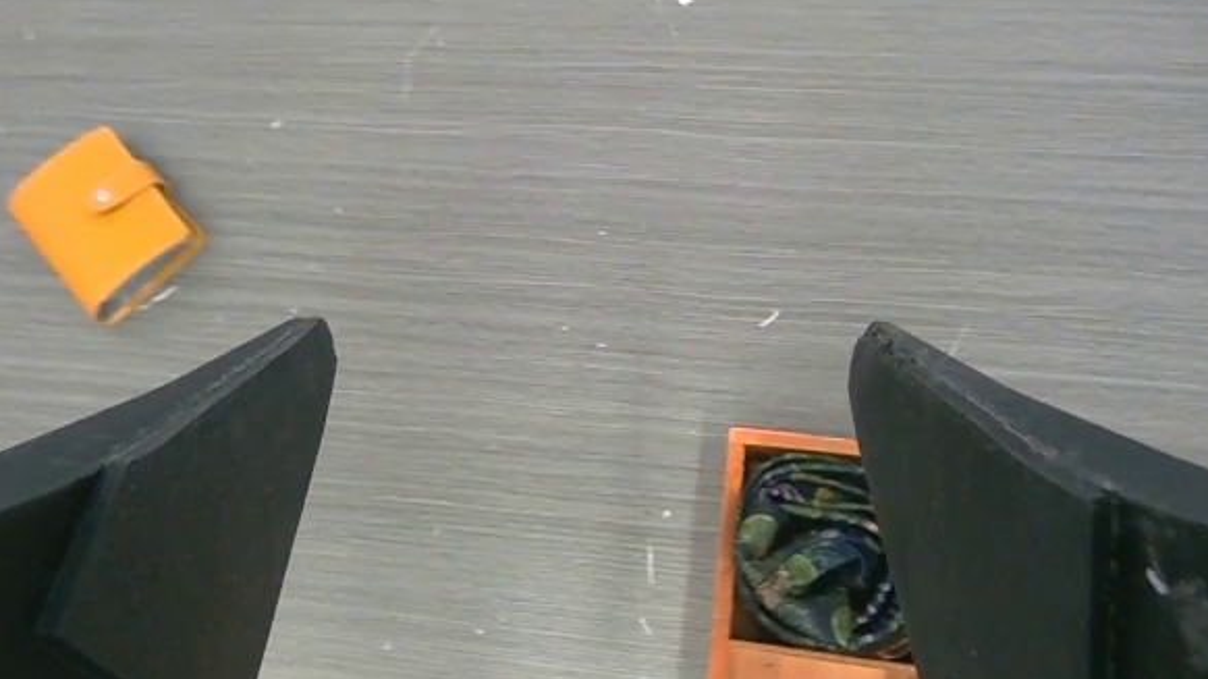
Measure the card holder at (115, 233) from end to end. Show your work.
Actual span ≈ 7.6 cm
Opposite edges: (50, 266), (161, 179)
Span in pixels = √((161 - 50)² + (266 - 179)²) = 141 px
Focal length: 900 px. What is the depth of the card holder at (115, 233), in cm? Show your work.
Depth = focal length · actual span / span in pixels = 900 · 7.6 / 141 = 48.5 cm
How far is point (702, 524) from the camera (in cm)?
43.0
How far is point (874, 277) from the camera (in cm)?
47.1
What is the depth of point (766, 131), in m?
0.51
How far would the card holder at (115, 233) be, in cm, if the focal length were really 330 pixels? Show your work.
Depth = focal length · actual span / span in pixels = 330 · 7.6 / 141 = 17.8 cm
